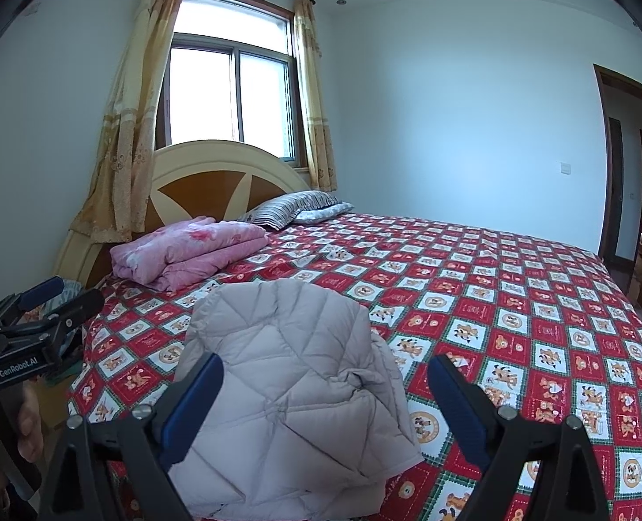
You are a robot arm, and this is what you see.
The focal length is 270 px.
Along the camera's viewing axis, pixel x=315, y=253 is 1010 mm out.
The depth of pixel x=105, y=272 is 946 mm.
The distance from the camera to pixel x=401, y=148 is 2192 mm.
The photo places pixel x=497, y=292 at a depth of 601 mm.
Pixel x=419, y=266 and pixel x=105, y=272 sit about 1302 mm from each other.
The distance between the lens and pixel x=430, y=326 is 509 mm.
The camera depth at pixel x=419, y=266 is 823 mm.
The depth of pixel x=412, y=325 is 526 mm.
